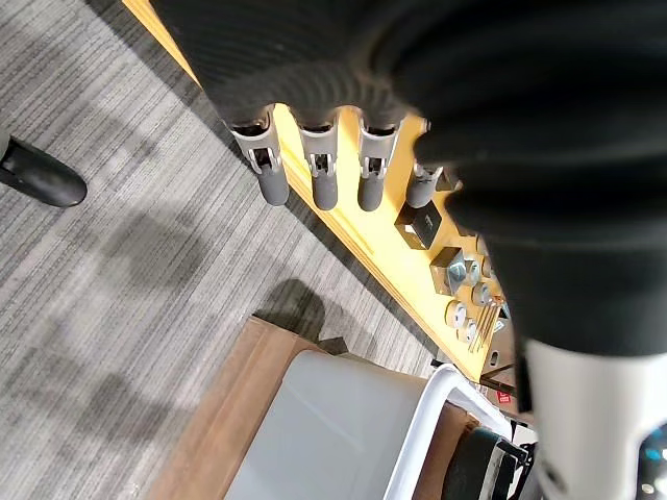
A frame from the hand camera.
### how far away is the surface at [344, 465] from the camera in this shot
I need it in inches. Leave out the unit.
16.5

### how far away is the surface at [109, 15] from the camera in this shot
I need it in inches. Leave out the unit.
18.6

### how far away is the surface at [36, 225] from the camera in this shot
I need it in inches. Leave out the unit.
17.6

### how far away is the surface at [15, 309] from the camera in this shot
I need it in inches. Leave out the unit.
17.2

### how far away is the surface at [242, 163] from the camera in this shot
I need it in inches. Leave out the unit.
25.7

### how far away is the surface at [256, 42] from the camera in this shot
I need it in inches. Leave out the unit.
2.4

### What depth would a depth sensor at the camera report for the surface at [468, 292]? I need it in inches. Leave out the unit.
42.2

